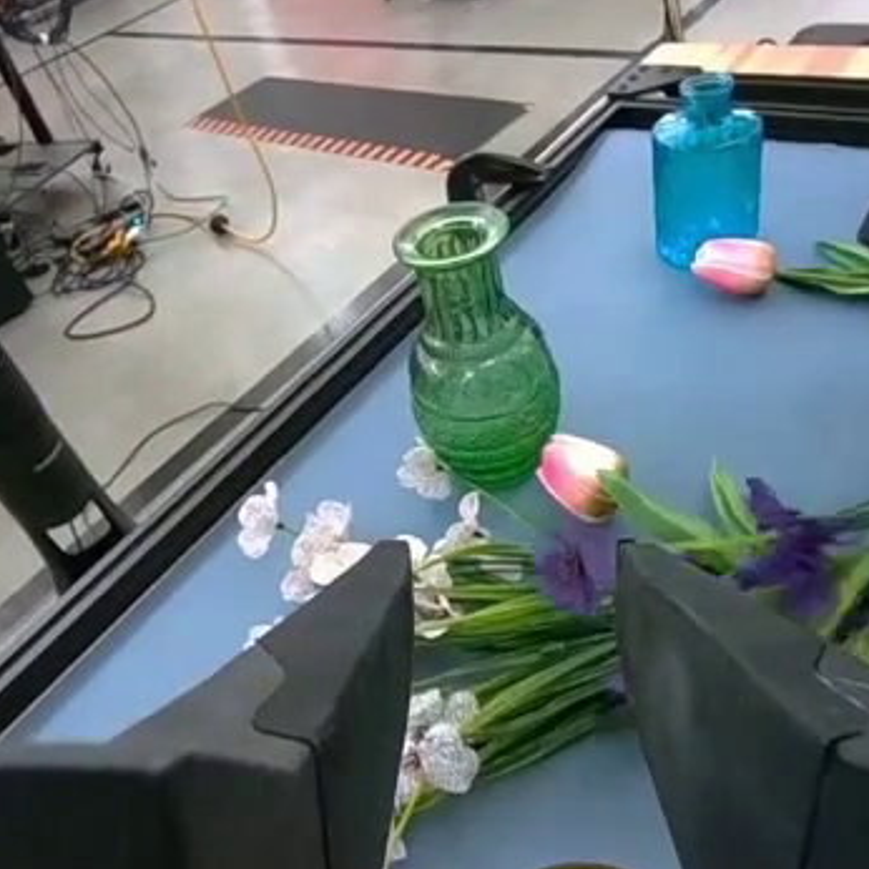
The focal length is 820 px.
Q: Operator here: in the gripper camera, should I jog up or down to aim at the blue vase @ (x=704, y=134)?
A: Up
Q: What is the depth value of the blue vase @ (x=704, y=134) in cm?
A: ~47.0 centimetres
Q: How far in front of the end effector tip, along its axis, is the pink tulip @ (x=576, y=458) in cm?
A: ~25.1 centimetres
Q: How far forward is the green vase @ (x=488, y=390), measured from the fingertips along where the gripper points in cm?
A: ~25.8 centimetres
